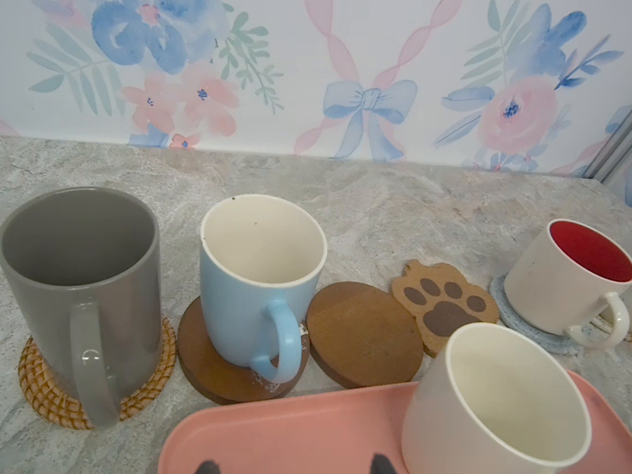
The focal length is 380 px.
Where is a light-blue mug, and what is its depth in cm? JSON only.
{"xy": [263, 240], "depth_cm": 29.3}
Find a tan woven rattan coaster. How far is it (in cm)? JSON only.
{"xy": [47, 399], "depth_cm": 26.2}
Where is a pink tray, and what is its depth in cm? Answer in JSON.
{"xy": [290, 449], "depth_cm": 27.2}
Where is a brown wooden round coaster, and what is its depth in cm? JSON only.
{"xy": [362, 330], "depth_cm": 34.8}
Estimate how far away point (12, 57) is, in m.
0.436
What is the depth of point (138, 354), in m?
0.252
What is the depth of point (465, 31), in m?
0.529
